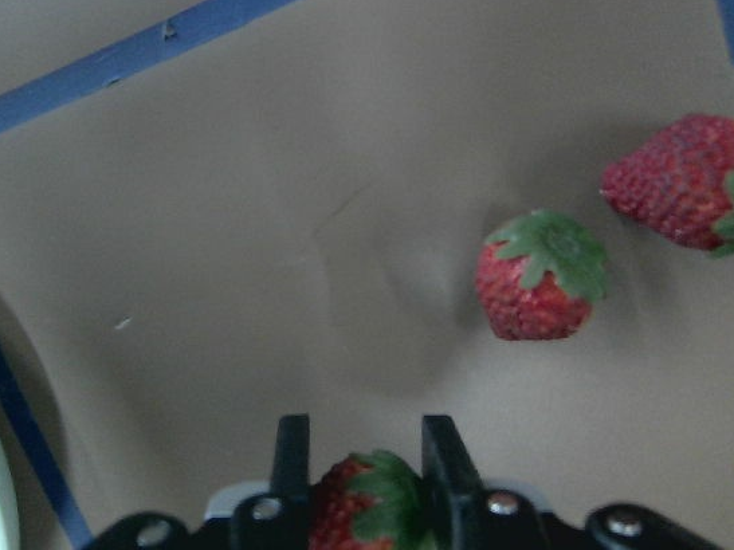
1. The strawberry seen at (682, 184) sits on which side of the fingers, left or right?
right
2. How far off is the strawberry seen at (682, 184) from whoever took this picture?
5.4 in
